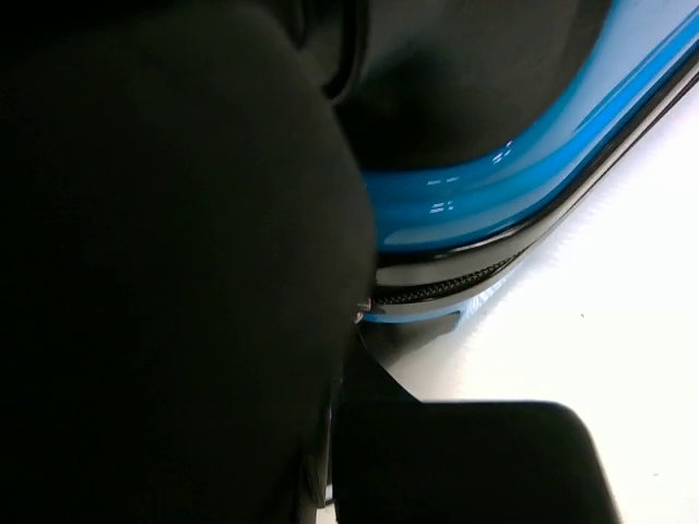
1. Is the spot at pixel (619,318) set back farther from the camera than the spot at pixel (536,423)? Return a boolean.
true
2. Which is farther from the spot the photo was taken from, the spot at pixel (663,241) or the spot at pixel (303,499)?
the spot at pixel (663,241)
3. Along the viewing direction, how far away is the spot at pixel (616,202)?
approx. 27.1 centimetres
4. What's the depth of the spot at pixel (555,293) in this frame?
approx. 25.4 centimetres
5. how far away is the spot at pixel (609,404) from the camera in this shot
approx. 22.9 centimetres
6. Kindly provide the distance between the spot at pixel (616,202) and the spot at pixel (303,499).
approx. 28.0 centimetres
